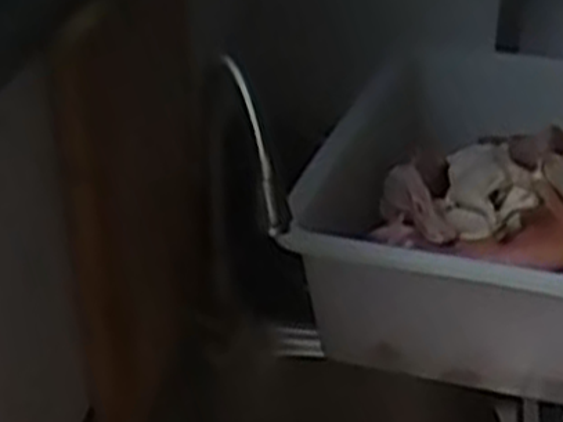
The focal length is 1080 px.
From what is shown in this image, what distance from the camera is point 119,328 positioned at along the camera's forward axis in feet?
2.758

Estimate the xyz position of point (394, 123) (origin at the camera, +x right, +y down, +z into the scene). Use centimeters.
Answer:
(9.8, -7.6, 93.7)

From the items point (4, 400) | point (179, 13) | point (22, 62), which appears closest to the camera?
point (22, 62)

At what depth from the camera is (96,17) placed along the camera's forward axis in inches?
20.33

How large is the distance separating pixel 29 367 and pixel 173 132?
238mm

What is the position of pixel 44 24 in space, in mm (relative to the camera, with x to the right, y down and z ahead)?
(-101, -80, 476)

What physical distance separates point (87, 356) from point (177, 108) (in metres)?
0.264

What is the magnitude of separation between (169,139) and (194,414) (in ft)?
0.970

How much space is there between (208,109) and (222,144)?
5.5cm

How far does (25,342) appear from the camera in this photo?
2.548ft

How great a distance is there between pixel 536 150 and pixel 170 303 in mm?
342

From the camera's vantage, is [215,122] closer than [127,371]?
Yes

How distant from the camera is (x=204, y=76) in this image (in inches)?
26.63

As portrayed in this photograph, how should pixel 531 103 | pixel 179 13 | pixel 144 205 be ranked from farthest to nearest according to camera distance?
1. pixel 531 103
2. pixel 144 205
3. pixel 179 13

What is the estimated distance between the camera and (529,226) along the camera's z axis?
881 millimetres

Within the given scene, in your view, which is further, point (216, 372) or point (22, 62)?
point (216, 372)

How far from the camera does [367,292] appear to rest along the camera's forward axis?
0.834m

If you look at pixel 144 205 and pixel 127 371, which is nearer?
pixel 144 205

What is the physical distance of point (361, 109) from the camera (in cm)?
88.7

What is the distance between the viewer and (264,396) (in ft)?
3.044

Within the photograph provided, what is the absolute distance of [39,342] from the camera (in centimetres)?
78.5

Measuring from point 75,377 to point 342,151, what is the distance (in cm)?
27.0

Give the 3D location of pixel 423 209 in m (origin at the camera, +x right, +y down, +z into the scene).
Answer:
(0.120, -0.001, 0.906)
